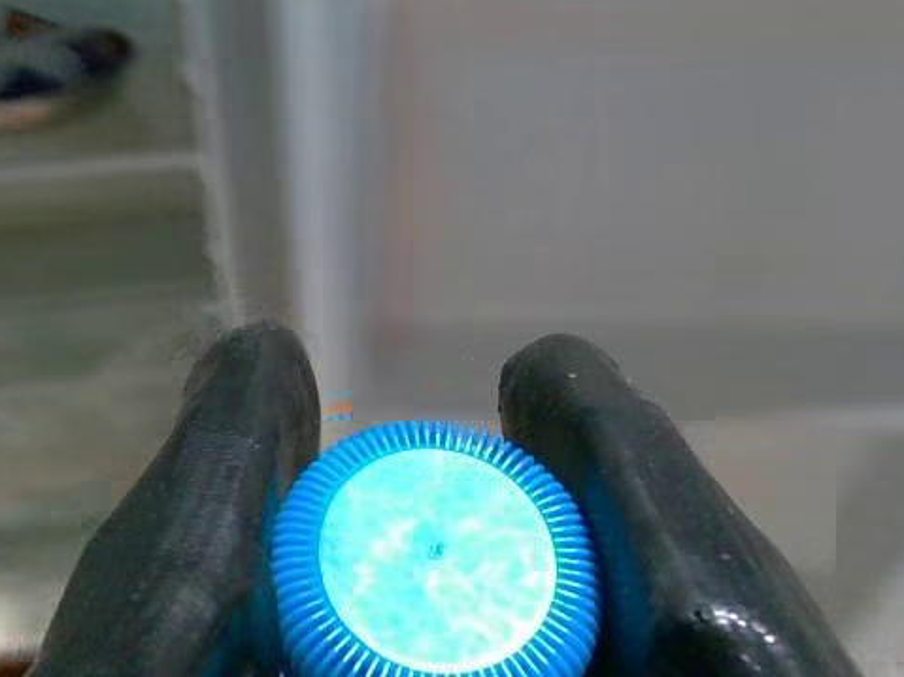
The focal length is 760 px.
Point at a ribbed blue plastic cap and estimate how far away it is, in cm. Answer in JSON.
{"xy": [435, 570], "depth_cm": 6.8}
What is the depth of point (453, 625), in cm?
6.5
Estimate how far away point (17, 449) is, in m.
0.613
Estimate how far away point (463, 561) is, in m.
0.069
